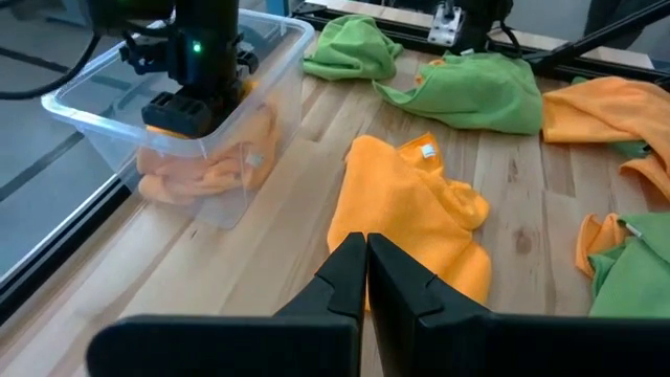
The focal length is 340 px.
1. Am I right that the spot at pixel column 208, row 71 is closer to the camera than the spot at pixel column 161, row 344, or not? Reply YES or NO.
NO
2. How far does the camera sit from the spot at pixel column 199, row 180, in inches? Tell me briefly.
About 13.0 in from the camera.
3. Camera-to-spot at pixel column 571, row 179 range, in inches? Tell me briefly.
Around 18.3 in.
